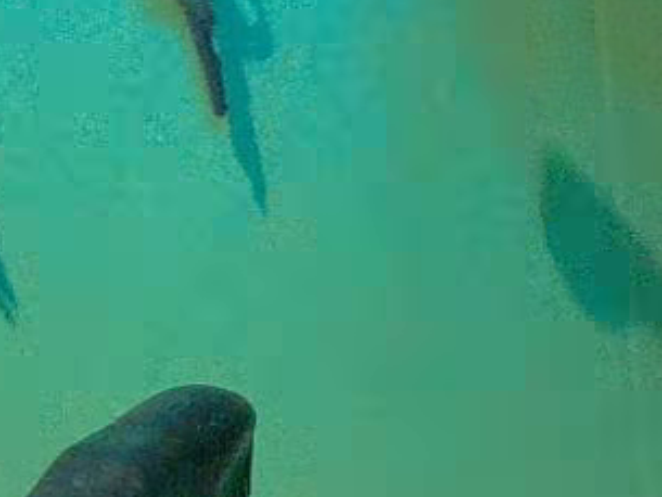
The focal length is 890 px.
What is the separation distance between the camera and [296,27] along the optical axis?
0.288m

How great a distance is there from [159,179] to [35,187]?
1.43 inches

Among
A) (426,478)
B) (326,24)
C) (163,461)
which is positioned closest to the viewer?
(163,461)

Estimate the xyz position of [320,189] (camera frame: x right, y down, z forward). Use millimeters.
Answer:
(-3, -19, 303)

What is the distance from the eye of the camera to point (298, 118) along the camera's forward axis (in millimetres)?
296

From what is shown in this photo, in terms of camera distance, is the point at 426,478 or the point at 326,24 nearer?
the point at 326,24

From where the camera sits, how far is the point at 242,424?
96 mm

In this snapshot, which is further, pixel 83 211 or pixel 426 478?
pixel 426 478

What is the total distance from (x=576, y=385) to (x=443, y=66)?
0.441ft

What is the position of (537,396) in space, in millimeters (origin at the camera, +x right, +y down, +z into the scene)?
(81, 58, 337)

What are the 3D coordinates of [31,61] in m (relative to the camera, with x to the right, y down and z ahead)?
(-0.085, -0.053, 0.280)

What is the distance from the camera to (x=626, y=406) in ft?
1.133

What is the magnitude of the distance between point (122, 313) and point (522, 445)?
0.159 meters

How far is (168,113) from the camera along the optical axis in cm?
28.9

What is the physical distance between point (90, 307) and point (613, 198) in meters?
0.186

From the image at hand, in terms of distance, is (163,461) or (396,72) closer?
(163,461)

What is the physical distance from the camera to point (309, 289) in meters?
0.311

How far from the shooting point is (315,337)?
317mm

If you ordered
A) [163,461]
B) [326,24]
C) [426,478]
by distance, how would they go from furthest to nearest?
[426,478], [326,24], [163,461]

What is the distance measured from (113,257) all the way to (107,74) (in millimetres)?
56

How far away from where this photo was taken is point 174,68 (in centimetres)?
28.6

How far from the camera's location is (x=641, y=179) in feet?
1.047

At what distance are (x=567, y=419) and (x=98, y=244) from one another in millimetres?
187
